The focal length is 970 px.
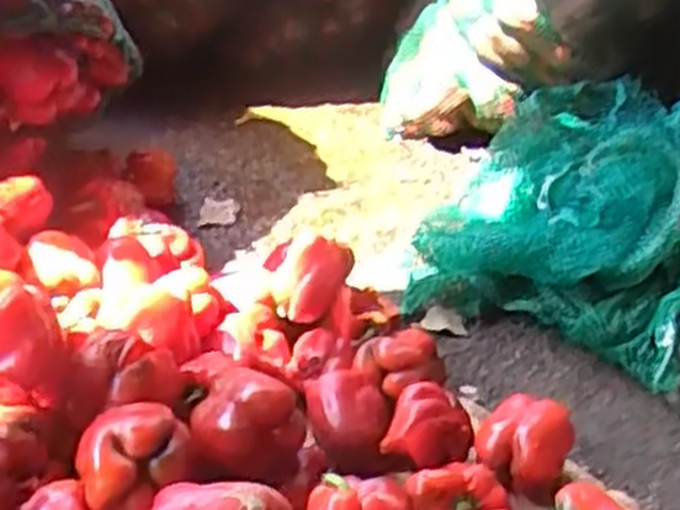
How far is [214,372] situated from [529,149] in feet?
2.22

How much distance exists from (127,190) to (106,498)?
0.60m

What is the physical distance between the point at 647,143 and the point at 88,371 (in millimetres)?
780

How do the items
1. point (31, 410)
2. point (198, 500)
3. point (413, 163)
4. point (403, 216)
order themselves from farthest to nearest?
point (413, 163) → point (403, 216) → point (31, 410) → point (198, 500)

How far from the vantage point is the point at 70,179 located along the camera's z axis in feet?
4.33

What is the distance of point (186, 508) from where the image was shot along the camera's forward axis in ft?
2.61

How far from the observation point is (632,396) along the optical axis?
3.900ft

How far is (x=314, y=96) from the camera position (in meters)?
2.02

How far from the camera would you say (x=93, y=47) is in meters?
1.31

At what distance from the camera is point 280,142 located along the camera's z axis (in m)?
1.66

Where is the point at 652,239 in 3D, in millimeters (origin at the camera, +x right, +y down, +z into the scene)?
(398, -20, 1229)

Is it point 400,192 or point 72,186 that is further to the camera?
point 400,192

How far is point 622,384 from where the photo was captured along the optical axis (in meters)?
1.19

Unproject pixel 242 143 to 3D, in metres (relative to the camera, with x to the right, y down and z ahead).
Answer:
(-0.167, -0.190, 1.648)

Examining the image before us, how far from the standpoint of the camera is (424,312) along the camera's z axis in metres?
1.29

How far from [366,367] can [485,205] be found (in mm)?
441

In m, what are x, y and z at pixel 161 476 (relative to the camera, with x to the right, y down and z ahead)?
(-0.158, 0.197, 0.865)

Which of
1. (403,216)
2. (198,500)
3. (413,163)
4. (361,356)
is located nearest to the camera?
(198,500)

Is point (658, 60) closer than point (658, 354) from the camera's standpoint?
No

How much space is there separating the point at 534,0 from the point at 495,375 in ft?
2.04

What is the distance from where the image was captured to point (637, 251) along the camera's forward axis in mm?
1233

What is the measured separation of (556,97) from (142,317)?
2.511 feet
